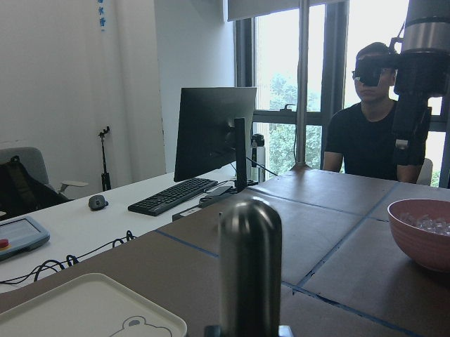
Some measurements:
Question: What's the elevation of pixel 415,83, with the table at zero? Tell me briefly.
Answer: Measured up from the table, pixel 415,83 is at 0.347 metres.

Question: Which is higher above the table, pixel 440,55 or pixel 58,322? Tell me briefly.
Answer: The one that's higher is pixel 440,55.

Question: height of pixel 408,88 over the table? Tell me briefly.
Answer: Pixel 408,88 is 0.339 metres above the table.

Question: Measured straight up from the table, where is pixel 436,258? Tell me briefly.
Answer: Measured up from the table, pixel 436,258 is at 0.048 metres.

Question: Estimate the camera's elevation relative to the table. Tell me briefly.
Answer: The lens's height over the table is 0.348 metres.

